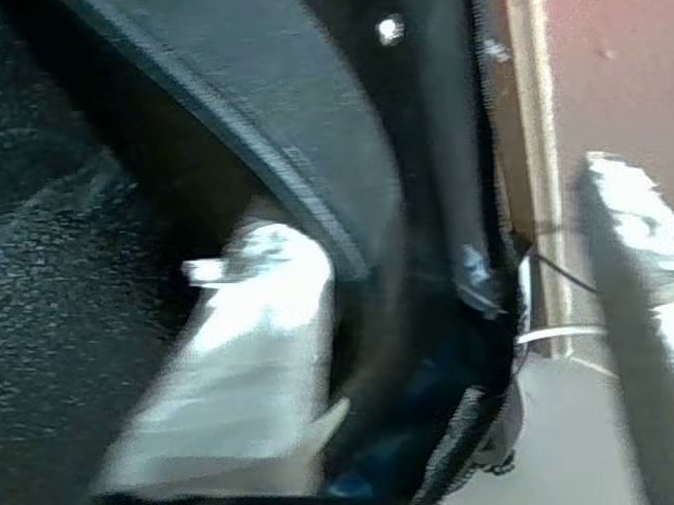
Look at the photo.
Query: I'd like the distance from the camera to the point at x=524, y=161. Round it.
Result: ~0.52 m.
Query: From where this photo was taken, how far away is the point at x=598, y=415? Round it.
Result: ~0.70 m.
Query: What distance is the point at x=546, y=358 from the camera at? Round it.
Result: ~0.75 m.
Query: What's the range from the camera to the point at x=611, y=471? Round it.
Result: ~0.65 m.
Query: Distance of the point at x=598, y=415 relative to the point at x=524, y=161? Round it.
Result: ~0.34 m.
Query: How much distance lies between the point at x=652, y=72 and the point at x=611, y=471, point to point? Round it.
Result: ~0.43 m.
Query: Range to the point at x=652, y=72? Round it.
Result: ~0.39 m.
